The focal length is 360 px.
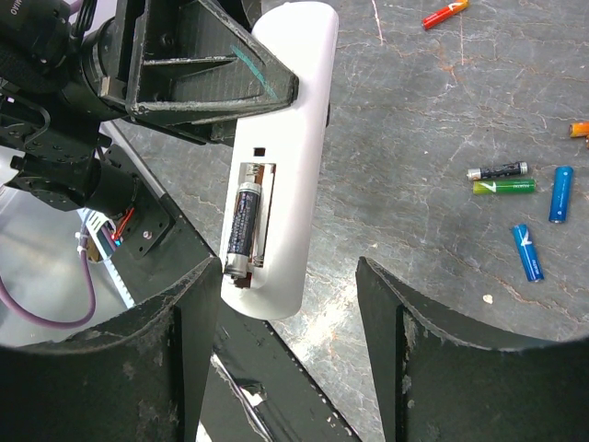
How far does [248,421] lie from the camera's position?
0.33m

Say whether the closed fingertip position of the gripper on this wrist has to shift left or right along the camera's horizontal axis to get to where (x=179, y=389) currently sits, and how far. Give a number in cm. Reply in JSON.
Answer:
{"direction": "left", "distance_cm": 2.7}

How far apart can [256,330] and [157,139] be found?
31.2cm

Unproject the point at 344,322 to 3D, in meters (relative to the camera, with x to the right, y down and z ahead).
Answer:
(0.046, 0.089, 0.318)

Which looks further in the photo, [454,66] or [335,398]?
[454,66]

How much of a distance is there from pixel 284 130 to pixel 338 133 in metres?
0.23

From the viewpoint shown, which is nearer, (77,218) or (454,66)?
(454,66)

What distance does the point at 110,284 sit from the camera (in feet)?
1.53

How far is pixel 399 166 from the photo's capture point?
335 millimetres

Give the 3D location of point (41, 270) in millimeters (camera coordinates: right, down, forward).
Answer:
(-386, 75, 547)

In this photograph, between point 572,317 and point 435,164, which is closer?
point 572,317

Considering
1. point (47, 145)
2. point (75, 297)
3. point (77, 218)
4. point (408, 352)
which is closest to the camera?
point (408, 352)

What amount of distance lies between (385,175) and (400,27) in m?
0.17

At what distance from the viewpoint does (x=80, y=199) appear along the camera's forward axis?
40.9cm

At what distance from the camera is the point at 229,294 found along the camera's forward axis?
0.16m

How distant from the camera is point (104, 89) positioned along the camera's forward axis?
0.561 ft

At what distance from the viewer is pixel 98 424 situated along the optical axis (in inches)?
2.33

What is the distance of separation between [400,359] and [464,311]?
0.22 meters

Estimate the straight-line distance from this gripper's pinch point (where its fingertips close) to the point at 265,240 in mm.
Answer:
15

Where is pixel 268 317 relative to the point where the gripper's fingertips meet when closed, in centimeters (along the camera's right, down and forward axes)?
(-0.9, 2.4, 0.9)

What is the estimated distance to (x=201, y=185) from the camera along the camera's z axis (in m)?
0.44

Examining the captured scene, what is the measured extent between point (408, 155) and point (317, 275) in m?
0.14

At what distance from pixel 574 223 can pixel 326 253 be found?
0.20 metres

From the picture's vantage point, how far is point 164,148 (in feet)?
1.62

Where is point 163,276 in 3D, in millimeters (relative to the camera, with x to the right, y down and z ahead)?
(-153, 65, 425)

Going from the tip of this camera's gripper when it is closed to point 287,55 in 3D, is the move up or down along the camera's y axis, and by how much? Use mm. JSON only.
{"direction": "up", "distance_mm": 89}

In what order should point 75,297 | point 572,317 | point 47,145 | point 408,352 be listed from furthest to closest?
point 75,297 → point 47,145 → point 572,317 → point 408,352
